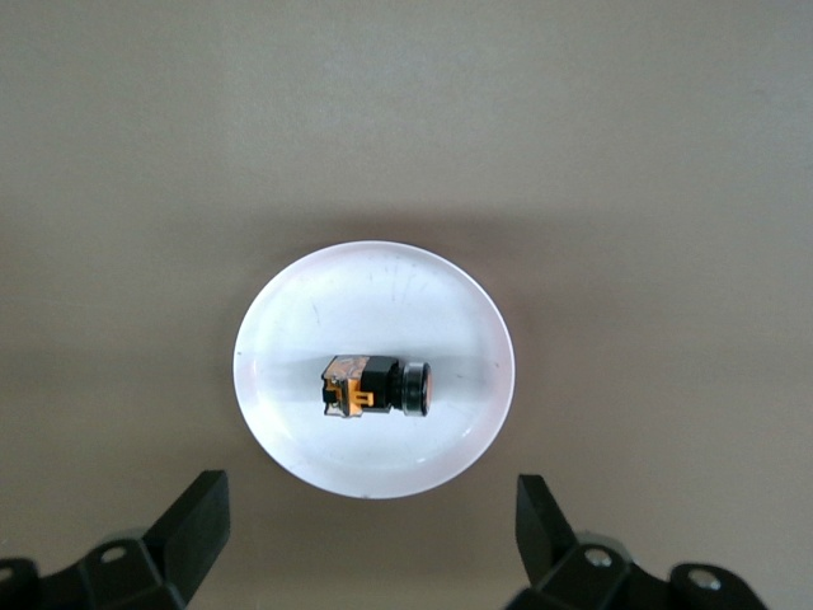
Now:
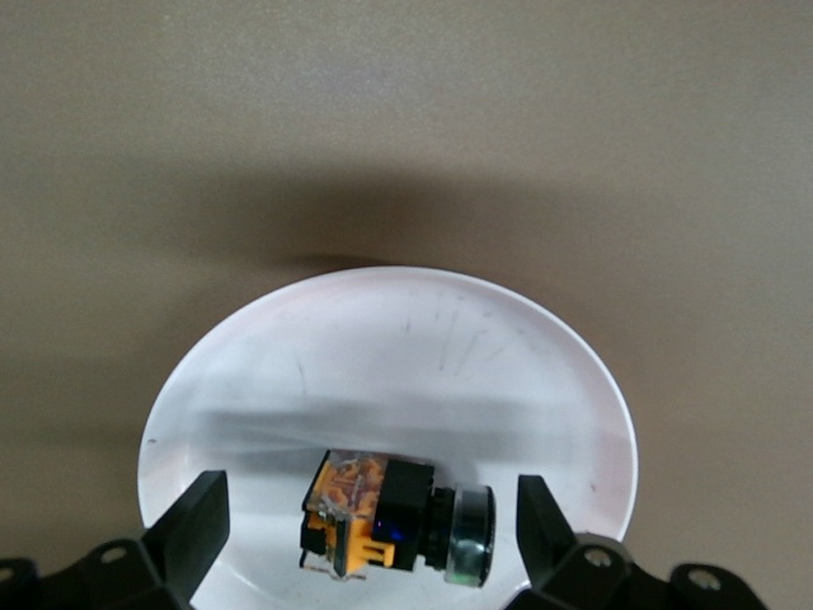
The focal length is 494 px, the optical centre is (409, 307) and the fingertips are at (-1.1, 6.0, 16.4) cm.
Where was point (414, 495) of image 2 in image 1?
[383, 366]
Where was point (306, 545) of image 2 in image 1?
[327, 401]
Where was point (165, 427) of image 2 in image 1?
[245, 348]
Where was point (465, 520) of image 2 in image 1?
[410, 379]
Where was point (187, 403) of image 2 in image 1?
[254, 334]
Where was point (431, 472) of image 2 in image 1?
[394, 359]
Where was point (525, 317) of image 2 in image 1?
[436, 264]
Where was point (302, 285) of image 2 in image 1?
[309, 257]
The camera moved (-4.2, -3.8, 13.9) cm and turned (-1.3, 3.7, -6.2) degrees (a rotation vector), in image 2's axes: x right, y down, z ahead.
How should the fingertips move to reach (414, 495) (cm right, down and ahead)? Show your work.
Same point in image 1: (383, 366)
Lens distortion: small
With the camera's turn undone = (383, 366) rotated by (1.3, -3.7, 6.2) degrees = (345, 350)
Disparity in y = 350 - 495 = -145 px
Pixels from centre = 350 - 307 = 43 px
Depth = (focal length × move down - pixels from centre × move ahead) / disparity = (494 × (-3.8) - 43 × 13.9) / (-145) = (-1877.2 - 597.7) / (-145) = -2474.9 / (-145) = 17.1 cm
Right of the camera = (x - centre x) × depth / focal length = (414 - 409) × 17.1 / 494 = 0.2 cm
Down from the camera = (y - centre y) × depth / focal length = (495 - 307) × 17.1 / 494 = 6.5 cm
From the fingertips = (right, down, depth) - fingertips = (0.2, 6.5, 17.1) - (-1.1, 6.0, 16.4) = (1.3, 0.5, 0.7) cm
Between the fingers? maybe
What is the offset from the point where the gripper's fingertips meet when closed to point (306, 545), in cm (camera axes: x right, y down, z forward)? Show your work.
Same point in image 1: (327, 401)
Lens distortion: small
With the camera's turn undone = (327, 401) rotated by (1.3, -3.7, 6.2) degrees = (285, 379)
Disparity in y = 379 - 545 = -166 px
Pixels from centre = 379 - 307 = 72 px
Depth = (focal length × move down - pixels from centre × move ahead) / disparity = (494 × (-3.8) - 72 × 13.9) / (-166) = (-1877.2 - 1000.8) / (-166) = -2878 / (-166) = 17.3 cm
Right of the camera = (x - centre x) × depth / focal length = (306 - 409) × 17.3 / 494 = -3.6 cm
Down from the camera = (y - centre y) × depth / focal length = (545 - 307) × 17.3 / 494 = 8.3 cm
From the fingertips = (right, down, depth) - fingertips = (-3.6, 8.3, 17.3) - (-1.1, 6.0, 16.4) = (-2.5, 2.3, 0.9) cm
Between the fingers? no
